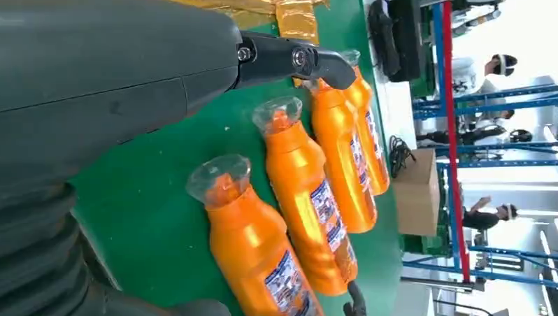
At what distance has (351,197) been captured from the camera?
0.497 metres

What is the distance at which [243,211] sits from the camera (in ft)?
0.906

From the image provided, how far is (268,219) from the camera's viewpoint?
0.293 metres

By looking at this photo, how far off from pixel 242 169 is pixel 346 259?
0.795ft

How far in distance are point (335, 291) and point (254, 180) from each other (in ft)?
0.657

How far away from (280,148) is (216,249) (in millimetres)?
133

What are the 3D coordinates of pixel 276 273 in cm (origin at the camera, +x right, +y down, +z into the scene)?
(-0.2, 11.3, 29.5)

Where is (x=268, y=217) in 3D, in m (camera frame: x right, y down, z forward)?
(-0.010, 0.059, 0.294)

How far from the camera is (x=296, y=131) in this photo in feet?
1.144

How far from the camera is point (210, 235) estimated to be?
0.972ft

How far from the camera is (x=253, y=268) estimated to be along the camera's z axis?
0.281 m

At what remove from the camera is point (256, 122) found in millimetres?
357

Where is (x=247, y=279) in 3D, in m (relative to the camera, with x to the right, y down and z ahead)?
(-0.030, 0.116, 0.285)

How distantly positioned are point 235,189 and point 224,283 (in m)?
0.118

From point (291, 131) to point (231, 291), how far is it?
190 millimetres

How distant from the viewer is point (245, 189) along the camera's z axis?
0.919ft

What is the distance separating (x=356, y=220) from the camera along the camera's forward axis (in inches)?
20.03
